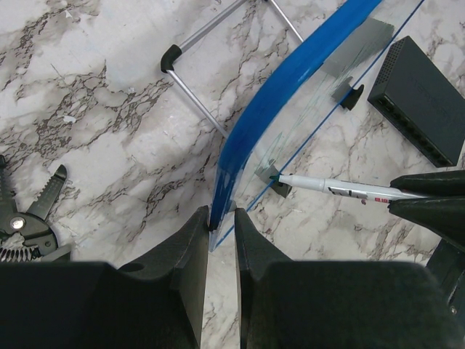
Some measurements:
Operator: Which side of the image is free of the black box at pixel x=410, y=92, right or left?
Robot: left
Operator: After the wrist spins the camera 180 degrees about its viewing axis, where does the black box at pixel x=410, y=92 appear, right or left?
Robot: left
